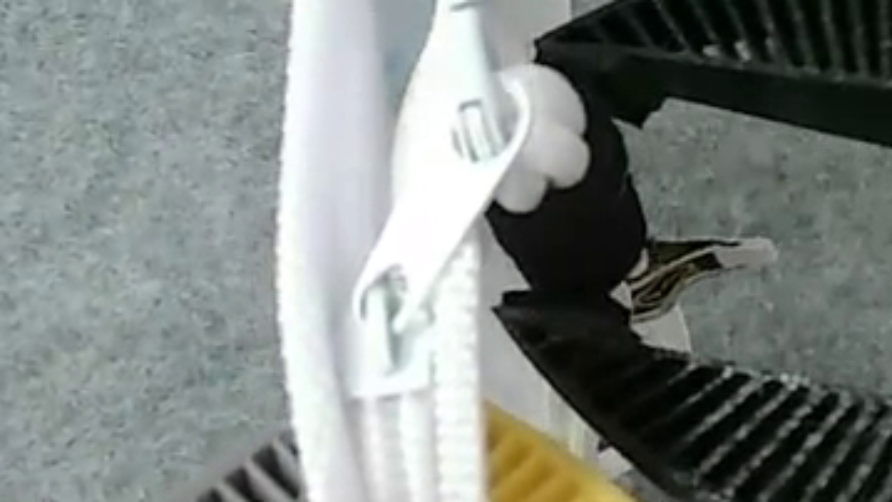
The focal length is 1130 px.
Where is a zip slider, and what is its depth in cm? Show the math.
Pixel: (465, 165)
Edge pixels: (386, 394), (489, 54)
Size in pixels = √((489 − 386)² + (394 − 54)²) = 355 px
Real size ≈ 3.3 cm
Depth = focal length × real size / size in pixels = 1130 × 3.3 / 355 = 10.5 cm
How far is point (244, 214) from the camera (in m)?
0.367
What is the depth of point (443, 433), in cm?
9.9
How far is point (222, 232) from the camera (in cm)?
36.5
